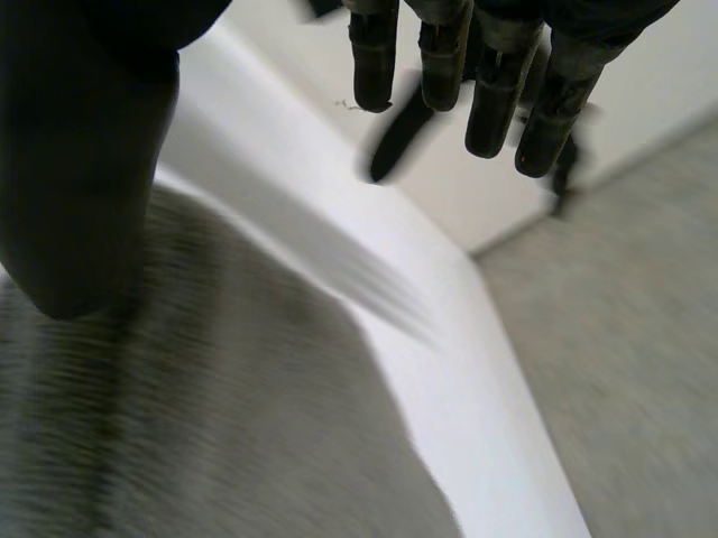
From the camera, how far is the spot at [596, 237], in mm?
About 803mm
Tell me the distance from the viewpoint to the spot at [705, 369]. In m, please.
About 0.612m
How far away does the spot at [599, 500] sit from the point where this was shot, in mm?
About 621mm
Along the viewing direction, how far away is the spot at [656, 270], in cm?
About 71.1cm
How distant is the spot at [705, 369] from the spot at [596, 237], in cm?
About 27.9cm
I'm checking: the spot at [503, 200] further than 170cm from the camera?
No
